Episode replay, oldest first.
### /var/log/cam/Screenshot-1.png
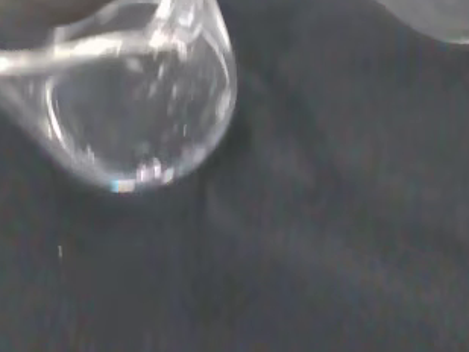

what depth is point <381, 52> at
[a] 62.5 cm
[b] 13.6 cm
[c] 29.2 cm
c

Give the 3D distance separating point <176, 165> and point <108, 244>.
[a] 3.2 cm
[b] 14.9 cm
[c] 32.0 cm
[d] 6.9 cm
a

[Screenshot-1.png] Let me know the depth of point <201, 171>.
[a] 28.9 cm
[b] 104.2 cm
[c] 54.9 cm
a

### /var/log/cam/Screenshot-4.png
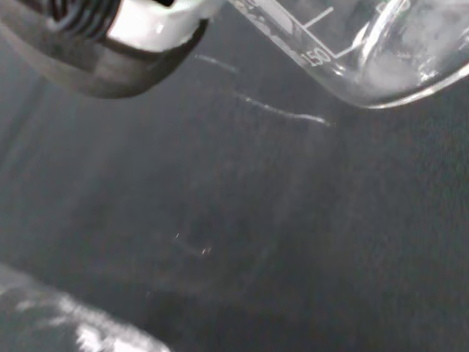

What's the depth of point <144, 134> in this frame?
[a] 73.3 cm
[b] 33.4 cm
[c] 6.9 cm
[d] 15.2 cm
b

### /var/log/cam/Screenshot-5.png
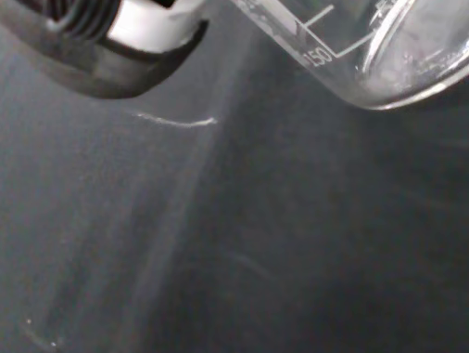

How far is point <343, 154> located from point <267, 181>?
2.3 cm

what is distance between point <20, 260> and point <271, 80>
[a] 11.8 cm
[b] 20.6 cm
a

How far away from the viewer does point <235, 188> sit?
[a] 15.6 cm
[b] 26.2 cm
a

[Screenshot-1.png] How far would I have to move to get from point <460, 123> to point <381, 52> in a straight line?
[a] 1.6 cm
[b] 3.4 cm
b

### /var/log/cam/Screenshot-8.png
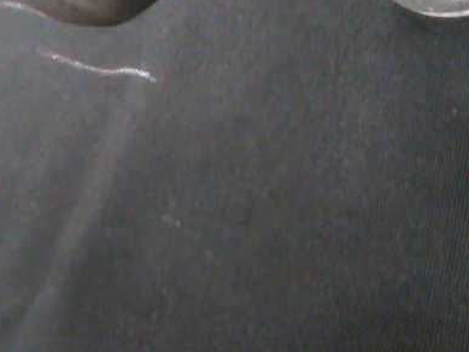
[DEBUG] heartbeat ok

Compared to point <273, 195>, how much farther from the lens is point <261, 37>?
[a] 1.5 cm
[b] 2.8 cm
b

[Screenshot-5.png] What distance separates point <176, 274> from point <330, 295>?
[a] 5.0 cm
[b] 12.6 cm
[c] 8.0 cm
a

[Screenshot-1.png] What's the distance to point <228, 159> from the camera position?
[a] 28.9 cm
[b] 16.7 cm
a

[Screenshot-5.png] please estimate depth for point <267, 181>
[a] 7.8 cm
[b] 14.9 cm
b

